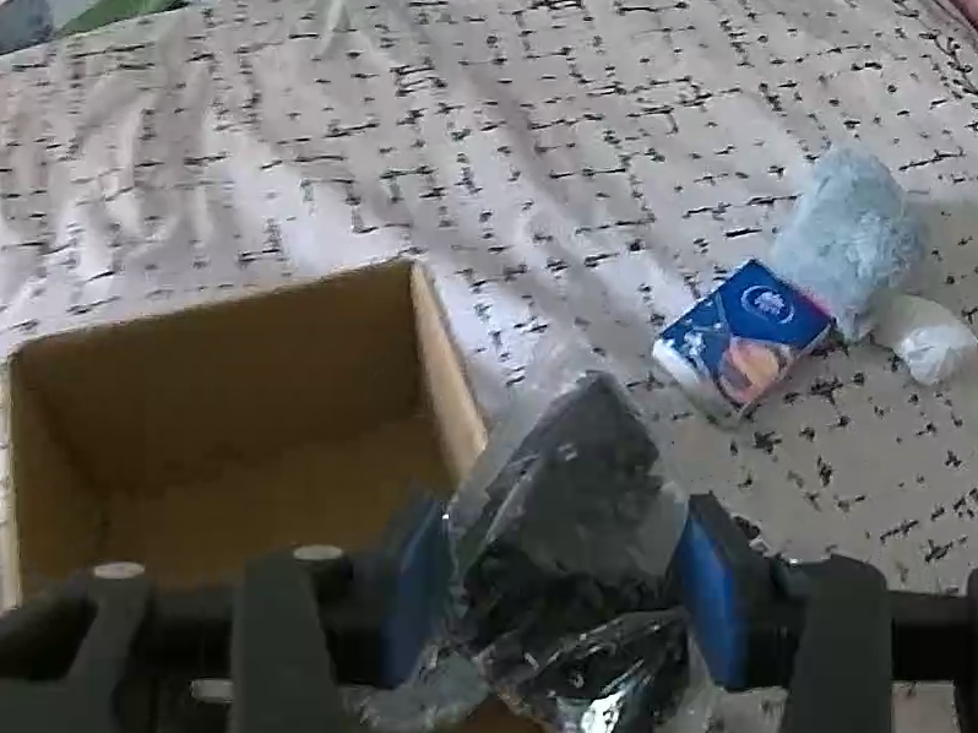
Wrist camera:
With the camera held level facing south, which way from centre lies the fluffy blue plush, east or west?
west
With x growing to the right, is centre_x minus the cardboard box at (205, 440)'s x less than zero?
no
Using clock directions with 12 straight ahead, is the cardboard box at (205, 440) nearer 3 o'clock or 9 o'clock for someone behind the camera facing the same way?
9 o'clock
